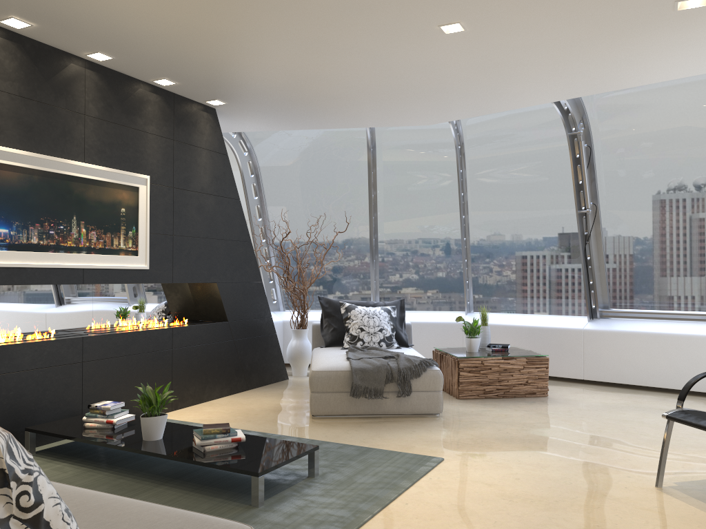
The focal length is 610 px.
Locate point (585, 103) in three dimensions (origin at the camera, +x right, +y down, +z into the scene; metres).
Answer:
(2.50, -1.74, 6.60)

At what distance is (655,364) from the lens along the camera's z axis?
645cm

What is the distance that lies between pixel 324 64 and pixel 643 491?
145 inches

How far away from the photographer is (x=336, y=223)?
8.33m

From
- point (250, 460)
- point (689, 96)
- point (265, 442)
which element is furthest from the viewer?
point (689, 96)

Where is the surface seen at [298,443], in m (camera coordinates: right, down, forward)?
(-0.34, 1.10, 3.74)

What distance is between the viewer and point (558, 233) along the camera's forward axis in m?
7.37

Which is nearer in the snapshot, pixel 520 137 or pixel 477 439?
pixel 477 439

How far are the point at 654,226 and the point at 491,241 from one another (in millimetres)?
1968

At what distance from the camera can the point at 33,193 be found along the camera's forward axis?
4305 mm

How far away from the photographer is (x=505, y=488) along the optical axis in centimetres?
352

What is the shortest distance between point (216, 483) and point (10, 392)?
5.53 ft

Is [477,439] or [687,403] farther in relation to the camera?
[687,403]

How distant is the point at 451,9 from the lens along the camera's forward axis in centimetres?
386

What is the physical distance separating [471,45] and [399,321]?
3.30m

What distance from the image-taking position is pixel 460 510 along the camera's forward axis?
3177 mm

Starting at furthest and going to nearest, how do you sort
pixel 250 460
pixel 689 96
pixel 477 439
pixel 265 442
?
pixel 689 96
pixel 477 439
pixel 265 442
pixel 250 460

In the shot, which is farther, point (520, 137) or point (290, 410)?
point (520, 137)

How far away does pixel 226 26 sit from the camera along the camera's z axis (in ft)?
13.5

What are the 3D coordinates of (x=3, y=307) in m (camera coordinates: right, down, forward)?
(-2.57, 0.32, 4.50)

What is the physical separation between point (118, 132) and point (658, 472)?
4.57m

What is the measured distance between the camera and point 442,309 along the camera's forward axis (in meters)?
8.48

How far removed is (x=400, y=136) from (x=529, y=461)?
15.7ft
